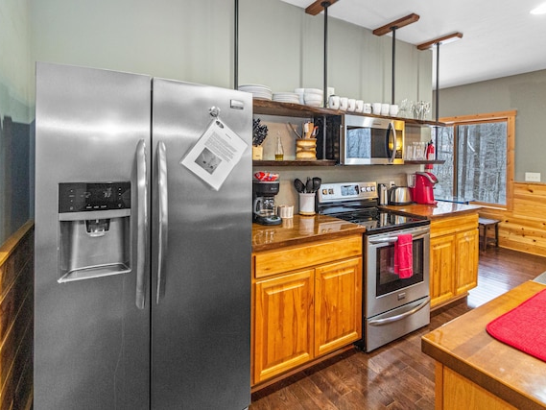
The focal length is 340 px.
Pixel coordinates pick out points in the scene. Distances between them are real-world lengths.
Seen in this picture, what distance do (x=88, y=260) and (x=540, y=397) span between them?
1539 millimetres

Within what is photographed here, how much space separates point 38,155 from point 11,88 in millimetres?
531

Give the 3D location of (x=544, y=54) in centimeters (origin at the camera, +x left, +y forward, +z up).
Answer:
(-323, 407, 179)

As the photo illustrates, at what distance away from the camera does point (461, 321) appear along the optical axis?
1078 millimetres

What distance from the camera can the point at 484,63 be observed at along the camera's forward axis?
14.5 feet

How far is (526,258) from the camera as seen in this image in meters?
4.74

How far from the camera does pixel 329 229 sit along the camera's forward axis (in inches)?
88.1

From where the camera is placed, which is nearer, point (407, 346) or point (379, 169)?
point (407, 346)

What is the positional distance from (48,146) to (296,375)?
189 centimetres

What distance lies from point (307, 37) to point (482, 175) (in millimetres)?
4225

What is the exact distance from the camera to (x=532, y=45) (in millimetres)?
3770

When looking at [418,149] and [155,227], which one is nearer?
[155,227]

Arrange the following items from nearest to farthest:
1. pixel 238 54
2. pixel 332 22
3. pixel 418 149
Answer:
1. pixel 238 54
2. pixel 332 22
3. pixel 418 149

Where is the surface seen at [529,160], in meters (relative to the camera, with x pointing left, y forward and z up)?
(-3.70, 4.95, 0.64)

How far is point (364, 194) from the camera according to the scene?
3185 mm

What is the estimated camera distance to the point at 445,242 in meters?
2.96

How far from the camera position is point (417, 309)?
269 cm

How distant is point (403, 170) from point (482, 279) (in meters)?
1.61

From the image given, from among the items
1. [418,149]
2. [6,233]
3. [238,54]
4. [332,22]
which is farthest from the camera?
[418,149]

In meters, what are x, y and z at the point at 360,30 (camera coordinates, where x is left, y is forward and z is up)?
(-0.82, 3.20, 1.64)

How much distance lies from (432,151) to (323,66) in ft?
5.07

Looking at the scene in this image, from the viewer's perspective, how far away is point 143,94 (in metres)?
1.46

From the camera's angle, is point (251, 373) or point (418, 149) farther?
point (418, 149)
